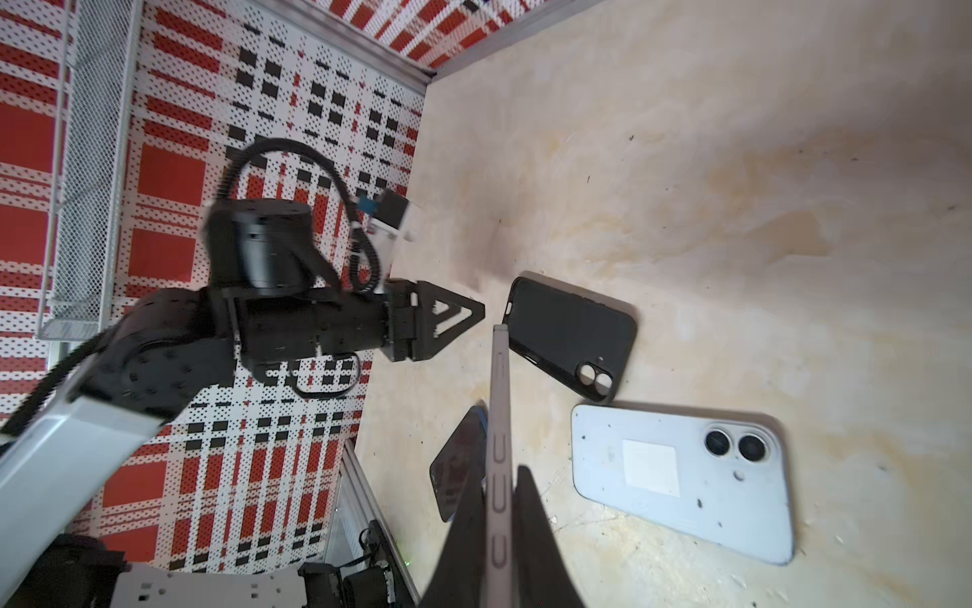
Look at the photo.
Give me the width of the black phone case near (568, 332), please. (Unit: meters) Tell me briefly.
Somewhere near 0.076 m.
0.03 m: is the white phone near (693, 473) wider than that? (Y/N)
Y
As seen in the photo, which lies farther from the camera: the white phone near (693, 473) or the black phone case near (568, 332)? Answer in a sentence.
The black phone case is further.
